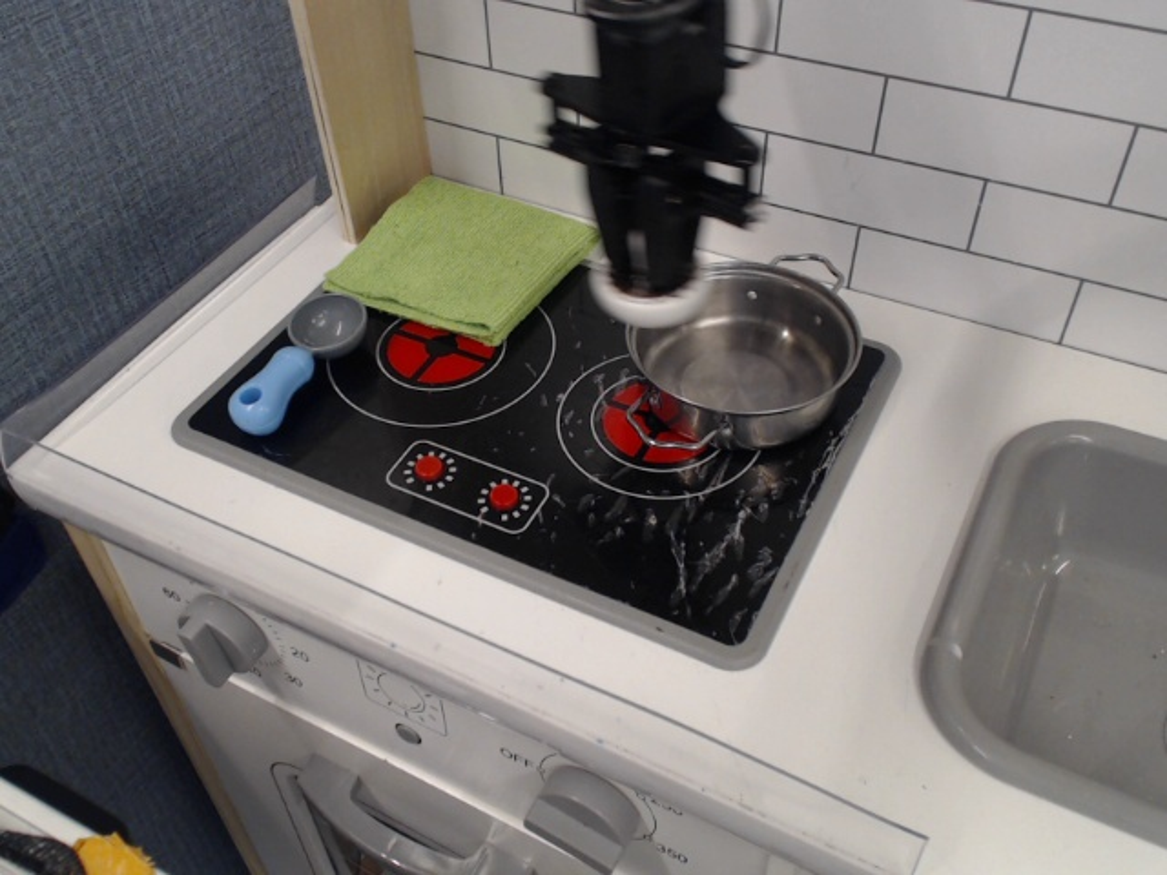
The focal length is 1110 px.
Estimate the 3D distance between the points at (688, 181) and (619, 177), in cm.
3.3
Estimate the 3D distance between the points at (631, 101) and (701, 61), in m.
0.03
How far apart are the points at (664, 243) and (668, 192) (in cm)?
2.3
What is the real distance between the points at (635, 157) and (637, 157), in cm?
0.1
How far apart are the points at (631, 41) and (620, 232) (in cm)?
8.5
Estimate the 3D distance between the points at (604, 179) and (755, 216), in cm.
6.1
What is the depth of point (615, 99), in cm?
40.0
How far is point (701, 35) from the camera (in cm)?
39.2
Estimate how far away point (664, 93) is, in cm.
39.1
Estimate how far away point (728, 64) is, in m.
0.41
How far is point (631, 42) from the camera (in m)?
0.38
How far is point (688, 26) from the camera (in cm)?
38.5
